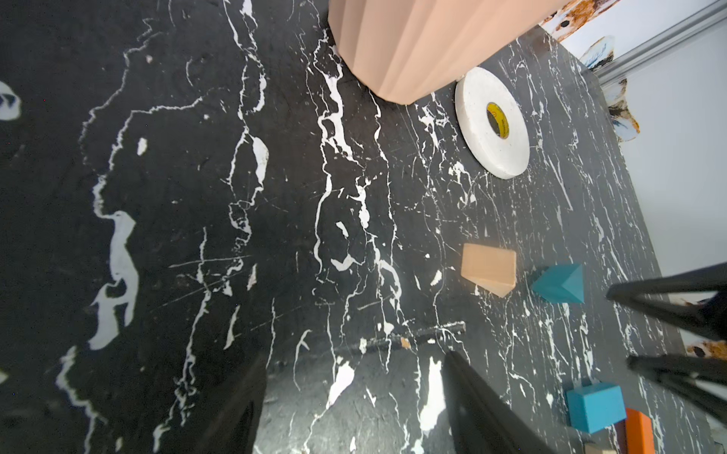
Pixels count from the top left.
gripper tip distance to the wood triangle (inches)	6.2
